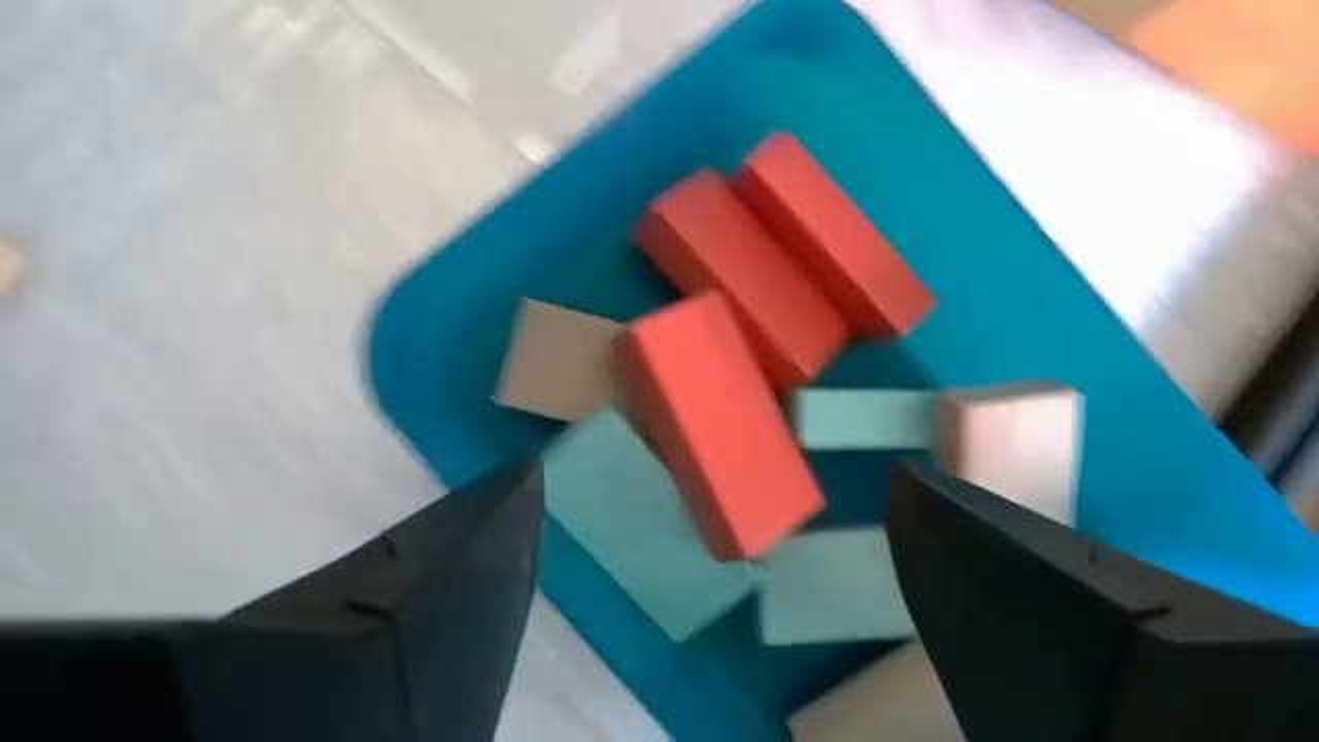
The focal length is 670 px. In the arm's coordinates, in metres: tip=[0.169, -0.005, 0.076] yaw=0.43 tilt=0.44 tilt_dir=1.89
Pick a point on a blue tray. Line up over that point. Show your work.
Blue tray: at (1167, 497)
Going straight down, the gripper lands at: (693, 465)
Offset right in the picture ~ 0.118 m
Offset up in the picture ~ -0.009 m
Picture right, in the arm's axes = (cos(yaw), sin(yaw)) = (cos(0.43), sin(0.43)) = (0.909, 0.417)
Picture up, in the arm's axes = (-sin(yaw), cos(yaw)) = (-0.417, 0.909)
Move = offset right * picture right + offset up * picture up = 0.118 * (0.909, 0.417) + (-0.009) * (-0.417, 0.909) = (0.111, 0.041) m
Goal = tip + move = (0.169, -0.005) + (0.111, 0.041) = (0.280, 0.036) m
Distance to move = sqrt(0.111**2 + 0.041**2) = 0.118 m
Already lined up (within 0.02 m)? 0.118 >= 0.02, so no
